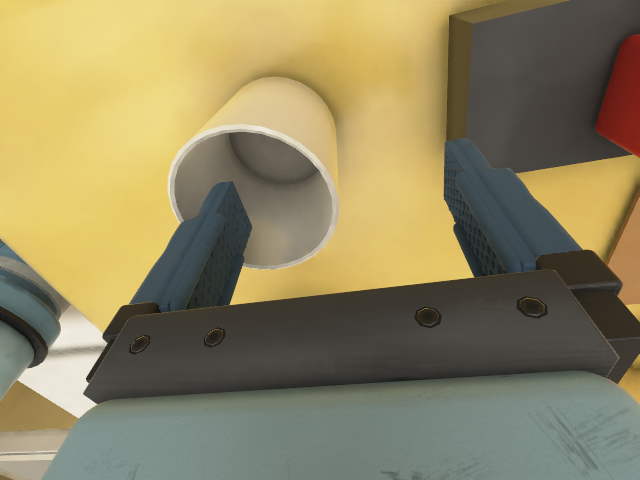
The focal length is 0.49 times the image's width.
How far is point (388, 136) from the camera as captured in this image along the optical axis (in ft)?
0.71

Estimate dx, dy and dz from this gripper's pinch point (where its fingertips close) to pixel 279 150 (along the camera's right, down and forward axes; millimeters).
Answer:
(-37, -38, 71)

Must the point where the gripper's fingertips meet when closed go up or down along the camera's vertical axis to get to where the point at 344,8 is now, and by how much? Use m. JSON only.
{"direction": "up", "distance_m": 0.100}

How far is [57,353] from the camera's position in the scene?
1139mm

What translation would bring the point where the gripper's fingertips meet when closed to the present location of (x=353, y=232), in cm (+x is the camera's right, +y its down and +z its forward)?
(1.9, 1.8, 11.8)

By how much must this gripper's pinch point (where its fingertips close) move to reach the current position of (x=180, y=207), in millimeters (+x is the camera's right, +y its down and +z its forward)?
(-76, 8, 4)

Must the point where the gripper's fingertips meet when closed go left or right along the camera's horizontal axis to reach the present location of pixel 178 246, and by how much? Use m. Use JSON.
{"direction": "left", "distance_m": 0.059}

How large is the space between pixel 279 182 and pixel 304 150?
0.11 meters

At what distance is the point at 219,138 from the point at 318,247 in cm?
9.8

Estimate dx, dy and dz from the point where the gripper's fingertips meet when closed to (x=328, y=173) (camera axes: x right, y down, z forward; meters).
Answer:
(-0.005, -0.004, -0.013)

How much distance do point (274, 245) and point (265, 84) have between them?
0.09 m

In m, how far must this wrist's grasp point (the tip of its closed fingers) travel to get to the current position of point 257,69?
0.10

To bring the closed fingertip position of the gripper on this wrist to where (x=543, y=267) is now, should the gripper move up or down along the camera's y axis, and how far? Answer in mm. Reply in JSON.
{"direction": "down", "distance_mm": 30}

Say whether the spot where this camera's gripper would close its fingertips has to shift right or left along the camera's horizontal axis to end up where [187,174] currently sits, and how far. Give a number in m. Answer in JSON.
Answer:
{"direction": "left", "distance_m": 0.074}

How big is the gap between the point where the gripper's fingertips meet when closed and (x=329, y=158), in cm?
1.5

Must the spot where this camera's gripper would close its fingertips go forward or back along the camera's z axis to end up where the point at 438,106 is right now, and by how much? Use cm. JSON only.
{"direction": "forward", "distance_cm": 5.1}

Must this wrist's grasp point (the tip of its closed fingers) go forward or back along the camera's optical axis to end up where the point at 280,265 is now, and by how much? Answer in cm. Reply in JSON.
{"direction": "forward", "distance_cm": 2.3}

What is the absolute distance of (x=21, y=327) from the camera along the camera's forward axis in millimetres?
419

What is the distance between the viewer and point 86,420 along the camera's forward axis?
0.191ft

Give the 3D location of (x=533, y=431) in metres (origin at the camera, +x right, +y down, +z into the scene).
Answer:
(0.028, 0.025, 0.042)
